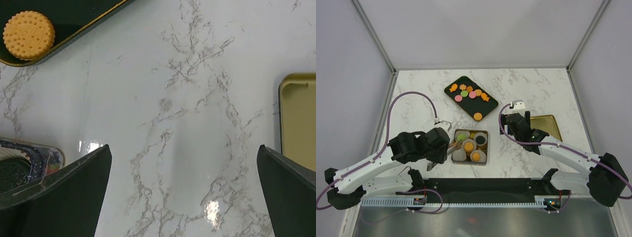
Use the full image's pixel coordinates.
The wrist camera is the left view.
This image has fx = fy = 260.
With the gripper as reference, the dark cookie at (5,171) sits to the left.
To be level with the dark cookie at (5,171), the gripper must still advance 34 mm.
